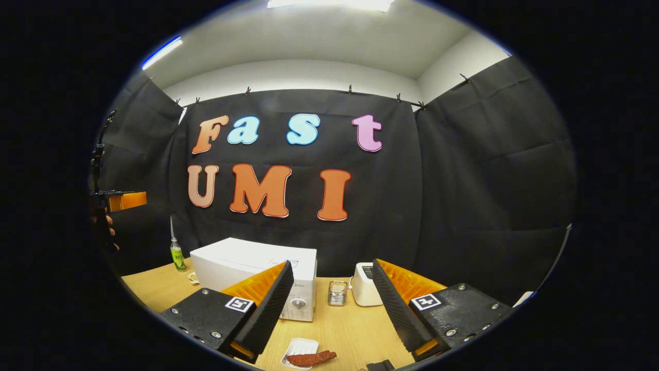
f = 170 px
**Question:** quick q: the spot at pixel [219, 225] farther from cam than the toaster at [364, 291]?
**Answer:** yes

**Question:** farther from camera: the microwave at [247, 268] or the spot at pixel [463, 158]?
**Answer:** Looks like the spot at pixel [463, 158].

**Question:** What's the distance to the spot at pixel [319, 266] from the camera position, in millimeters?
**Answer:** Roughly 758 millimeters.

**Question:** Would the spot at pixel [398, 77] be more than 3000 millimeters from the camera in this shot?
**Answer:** no

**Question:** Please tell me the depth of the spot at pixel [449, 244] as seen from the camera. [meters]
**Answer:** Estimated at 0.613 meters.

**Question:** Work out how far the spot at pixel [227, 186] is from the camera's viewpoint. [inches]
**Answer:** Maybe 29.6 inches.

